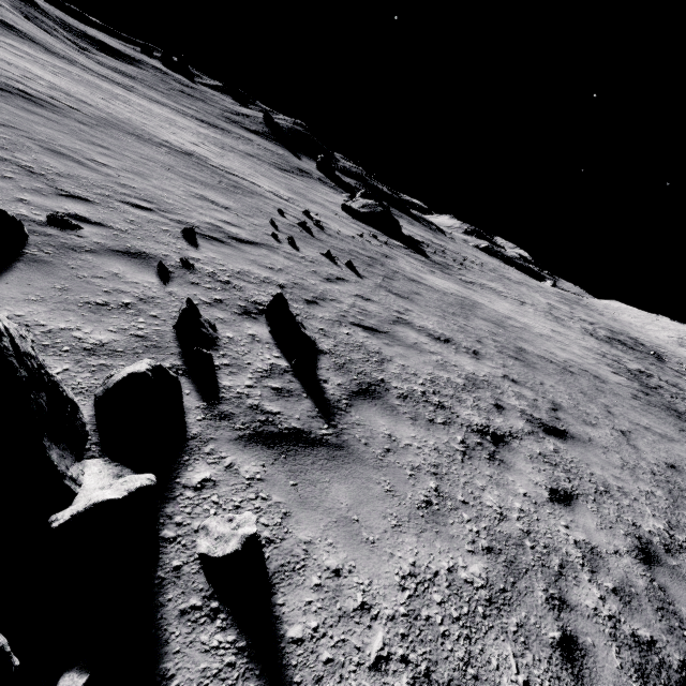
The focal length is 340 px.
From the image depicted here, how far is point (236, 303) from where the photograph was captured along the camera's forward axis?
5.34 m

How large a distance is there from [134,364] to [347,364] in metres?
2.98

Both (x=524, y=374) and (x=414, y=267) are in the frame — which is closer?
(x=524, y=374)

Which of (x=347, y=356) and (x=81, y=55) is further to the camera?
(x=81, y=55)

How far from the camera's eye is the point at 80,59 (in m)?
41.3

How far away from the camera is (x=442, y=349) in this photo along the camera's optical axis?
8000mm

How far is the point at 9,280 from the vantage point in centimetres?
352

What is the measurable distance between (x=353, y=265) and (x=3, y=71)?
1592 centimetres

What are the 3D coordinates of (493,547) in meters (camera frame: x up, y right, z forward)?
(-1.97, 1.46, 3.31)

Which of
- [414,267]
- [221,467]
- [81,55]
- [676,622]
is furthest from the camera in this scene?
[81,55]

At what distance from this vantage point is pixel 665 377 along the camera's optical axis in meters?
23.1

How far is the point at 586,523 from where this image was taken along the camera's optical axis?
4.39 metres

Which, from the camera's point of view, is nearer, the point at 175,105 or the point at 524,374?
the point at 524,374

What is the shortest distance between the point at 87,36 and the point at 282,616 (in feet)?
331

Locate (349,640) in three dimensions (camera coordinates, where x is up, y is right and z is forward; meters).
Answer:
(-1.82, 0.04, 2.09)

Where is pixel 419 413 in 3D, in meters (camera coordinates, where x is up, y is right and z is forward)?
(-1.01, 1.10, 4.94)

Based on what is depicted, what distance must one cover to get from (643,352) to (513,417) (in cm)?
3791

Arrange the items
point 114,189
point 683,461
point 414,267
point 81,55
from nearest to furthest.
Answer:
point 114,189
point 683,461
point 414,267
point 81,55

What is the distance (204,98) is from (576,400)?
289 feet

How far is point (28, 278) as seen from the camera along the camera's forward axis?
368 cm

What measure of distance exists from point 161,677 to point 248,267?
20.7 ft

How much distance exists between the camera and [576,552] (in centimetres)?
379

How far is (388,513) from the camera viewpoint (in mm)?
3096
